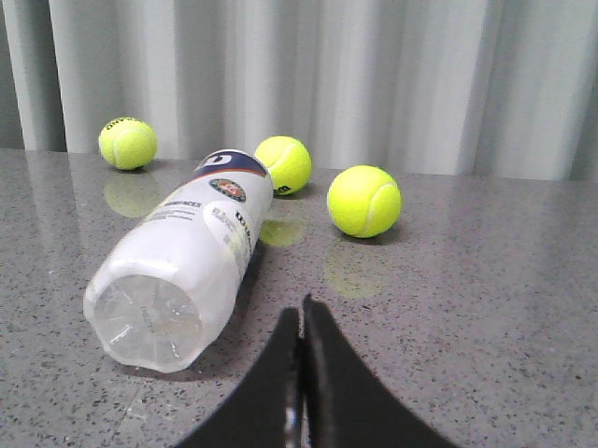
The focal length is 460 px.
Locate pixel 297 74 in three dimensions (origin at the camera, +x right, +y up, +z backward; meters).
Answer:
(0.002, 0.192, -0.636)

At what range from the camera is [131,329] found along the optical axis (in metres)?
0.235

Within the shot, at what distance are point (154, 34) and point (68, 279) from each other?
0.393 m

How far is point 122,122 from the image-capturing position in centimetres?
56.7

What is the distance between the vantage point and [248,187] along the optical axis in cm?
34.6

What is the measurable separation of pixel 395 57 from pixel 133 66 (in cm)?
36.0

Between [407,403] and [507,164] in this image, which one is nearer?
[407,403]

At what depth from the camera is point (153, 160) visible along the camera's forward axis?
64.6cm

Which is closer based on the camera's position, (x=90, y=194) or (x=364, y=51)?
(x=90, y=194)

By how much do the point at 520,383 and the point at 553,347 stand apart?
0.048m

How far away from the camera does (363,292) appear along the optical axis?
0.331m

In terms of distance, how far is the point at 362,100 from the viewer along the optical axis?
2.054 ft

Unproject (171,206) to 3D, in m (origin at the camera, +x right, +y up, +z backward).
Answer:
(-0.075, 0.004, -0.277)

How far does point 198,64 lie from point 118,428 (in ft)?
1.691

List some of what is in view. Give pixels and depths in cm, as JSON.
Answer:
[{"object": "tennis can", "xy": [182, 271], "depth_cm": 22.5}]

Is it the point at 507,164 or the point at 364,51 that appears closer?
the point at 364,51

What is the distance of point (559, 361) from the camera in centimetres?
26.9

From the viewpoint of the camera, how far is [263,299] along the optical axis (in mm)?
317
